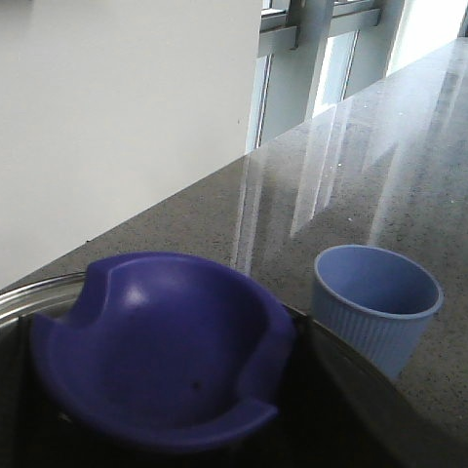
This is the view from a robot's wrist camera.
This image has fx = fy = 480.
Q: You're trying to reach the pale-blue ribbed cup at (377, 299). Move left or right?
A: The pale-blue ribbed cup at (377, 299)? right.
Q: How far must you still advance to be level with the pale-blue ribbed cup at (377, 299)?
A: 0.220 metres forward.
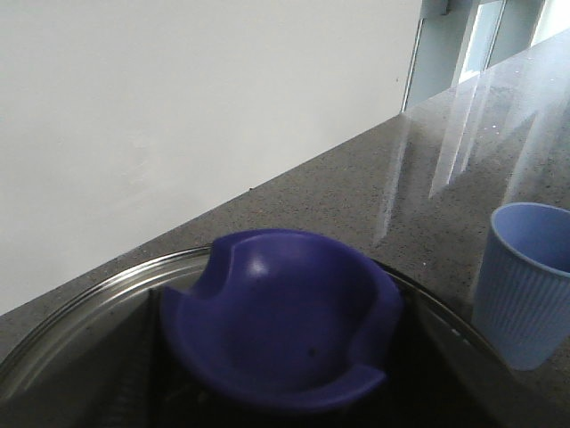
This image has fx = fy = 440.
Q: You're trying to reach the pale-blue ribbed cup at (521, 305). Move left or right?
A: The pale-blue ribbed cup at (521, 305)? right.
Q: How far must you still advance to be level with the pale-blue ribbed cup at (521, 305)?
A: 0.153 metres forward.
